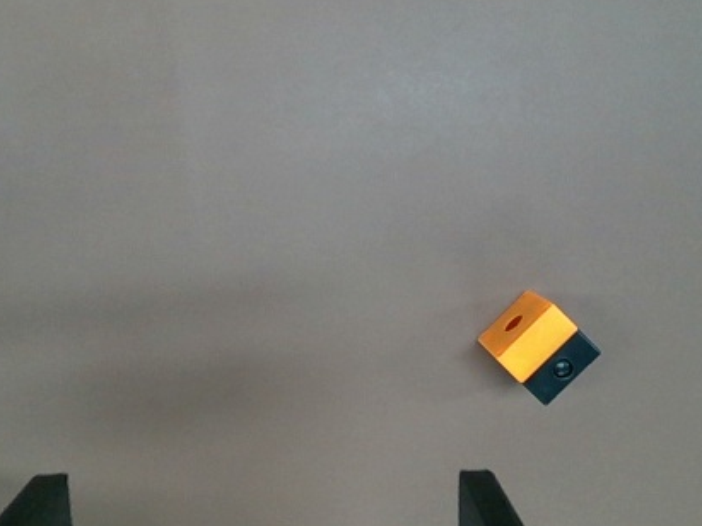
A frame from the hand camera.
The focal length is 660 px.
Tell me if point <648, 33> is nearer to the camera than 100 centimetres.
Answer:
yep
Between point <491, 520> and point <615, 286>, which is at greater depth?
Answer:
point <615, 286>
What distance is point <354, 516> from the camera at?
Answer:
69.9 centimetres
